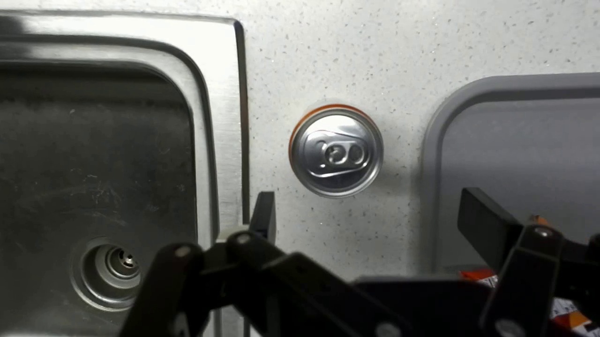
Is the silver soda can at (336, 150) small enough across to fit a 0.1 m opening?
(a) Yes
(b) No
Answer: a
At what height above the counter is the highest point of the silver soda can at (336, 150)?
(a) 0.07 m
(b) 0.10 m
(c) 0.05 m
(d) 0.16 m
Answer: b
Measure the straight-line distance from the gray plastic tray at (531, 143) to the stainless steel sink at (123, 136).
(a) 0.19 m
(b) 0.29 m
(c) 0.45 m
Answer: c
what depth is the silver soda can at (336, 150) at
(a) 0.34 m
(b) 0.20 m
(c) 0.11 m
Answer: b
